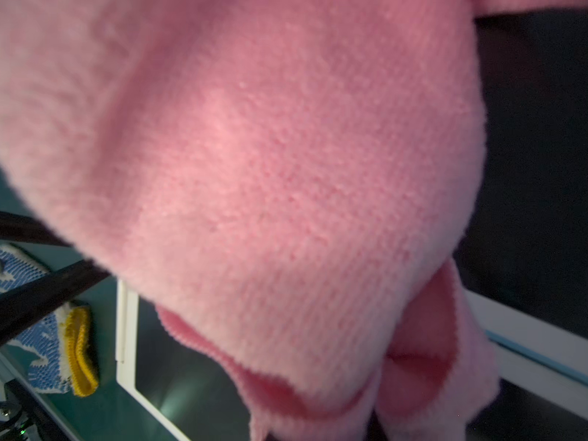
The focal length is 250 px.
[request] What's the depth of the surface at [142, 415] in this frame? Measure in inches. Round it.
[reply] 8 in.
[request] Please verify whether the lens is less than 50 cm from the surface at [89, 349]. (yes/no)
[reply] Yes.
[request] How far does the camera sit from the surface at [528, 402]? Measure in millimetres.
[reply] 69 mm.
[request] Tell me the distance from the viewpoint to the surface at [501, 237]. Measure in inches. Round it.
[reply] 3 in.
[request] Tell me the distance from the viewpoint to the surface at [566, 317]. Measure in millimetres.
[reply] 63 mm.
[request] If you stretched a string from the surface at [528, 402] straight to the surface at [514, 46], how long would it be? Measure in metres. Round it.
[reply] 0.09 m.
